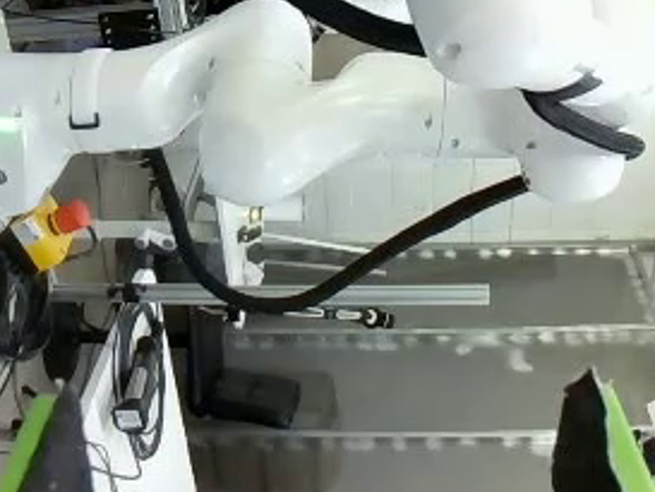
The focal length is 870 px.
How far from the camera would you say point 649,363 is?
A) 7.9 feet B) 12.1 feet
Answer: B)
How far from the camera would you say point 356,483 is?
A) 4.9 feet B) 2.3 feet C) 10.6 feet D) 22.8 feet
Answer: C)
How far from the camera would you say point 471,354 is?
A) 23.7 feet B) 12.1 feet
Answer: B)
